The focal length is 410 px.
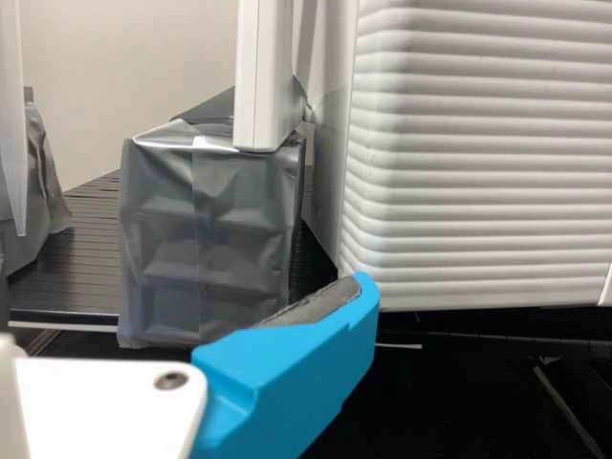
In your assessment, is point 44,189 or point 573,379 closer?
point 44,189

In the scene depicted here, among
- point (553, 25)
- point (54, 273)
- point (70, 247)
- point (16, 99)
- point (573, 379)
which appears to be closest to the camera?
point (553, 25)

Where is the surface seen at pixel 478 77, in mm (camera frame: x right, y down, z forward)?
(68, -60, 167)

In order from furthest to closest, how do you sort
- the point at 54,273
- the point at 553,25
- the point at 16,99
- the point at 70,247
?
1. the point at 70,247
2. the point at 54,273
3. the point at 16,99
4. the point at 553,25

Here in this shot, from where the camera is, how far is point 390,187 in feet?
0.58

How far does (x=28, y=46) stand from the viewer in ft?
2.42

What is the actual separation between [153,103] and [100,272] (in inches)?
20.29

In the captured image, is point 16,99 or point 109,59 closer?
point 16,99

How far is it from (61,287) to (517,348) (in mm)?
304

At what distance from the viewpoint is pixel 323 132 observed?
0.25m

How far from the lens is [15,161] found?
0.20 metres

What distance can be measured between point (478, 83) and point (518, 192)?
5.1cm

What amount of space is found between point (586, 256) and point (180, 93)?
0.69 m

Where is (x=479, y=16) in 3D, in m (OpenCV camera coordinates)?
(0.066, -0.081, 0.160)

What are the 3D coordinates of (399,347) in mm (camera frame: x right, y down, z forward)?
(59, 74, 262)

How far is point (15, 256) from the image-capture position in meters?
0.30

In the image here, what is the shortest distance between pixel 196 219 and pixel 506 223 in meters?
0.14

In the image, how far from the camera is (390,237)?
0.18 m

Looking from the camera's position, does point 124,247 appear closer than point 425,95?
No

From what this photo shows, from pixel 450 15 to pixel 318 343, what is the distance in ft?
0.46

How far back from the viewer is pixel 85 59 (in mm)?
731

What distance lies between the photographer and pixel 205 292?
0.22 metres

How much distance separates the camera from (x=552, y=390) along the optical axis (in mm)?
401
